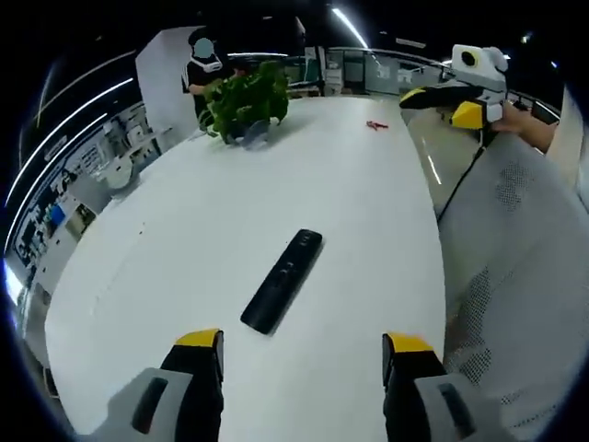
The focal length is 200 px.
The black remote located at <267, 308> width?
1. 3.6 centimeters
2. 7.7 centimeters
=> 1.
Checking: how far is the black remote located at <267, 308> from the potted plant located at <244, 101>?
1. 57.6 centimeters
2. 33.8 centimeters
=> 1.
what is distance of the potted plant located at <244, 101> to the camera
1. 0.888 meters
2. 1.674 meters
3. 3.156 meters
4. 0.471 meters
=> 4.
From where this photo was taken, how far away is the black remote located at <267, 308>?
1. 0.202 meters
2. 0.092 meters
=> 1.
